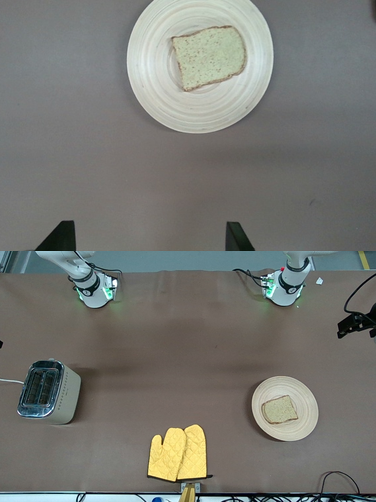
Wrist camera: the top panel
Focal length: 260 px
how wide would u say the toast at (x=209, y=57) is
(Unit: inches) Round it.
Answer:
6
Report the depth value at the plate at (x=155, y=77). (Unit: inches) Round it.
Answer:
22
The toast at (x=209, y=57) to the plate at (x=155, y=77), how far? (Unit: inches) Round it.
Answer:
5
